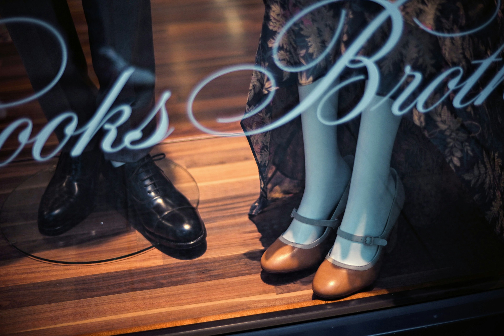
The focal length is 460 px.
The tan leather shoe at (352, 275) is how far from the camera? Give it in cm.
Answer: 67.4
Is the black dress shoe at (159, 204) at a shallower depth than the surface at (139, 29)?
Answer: nope
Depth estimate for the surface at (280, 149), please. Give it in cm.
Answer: 72.7
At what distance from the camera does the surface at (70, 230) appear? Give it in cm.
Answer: 71.1
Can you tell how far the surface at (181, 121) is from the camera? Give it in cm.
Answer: 60.2
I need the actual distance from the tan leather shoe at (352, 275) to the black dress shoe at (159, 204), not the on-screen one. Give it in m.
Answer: 0.325
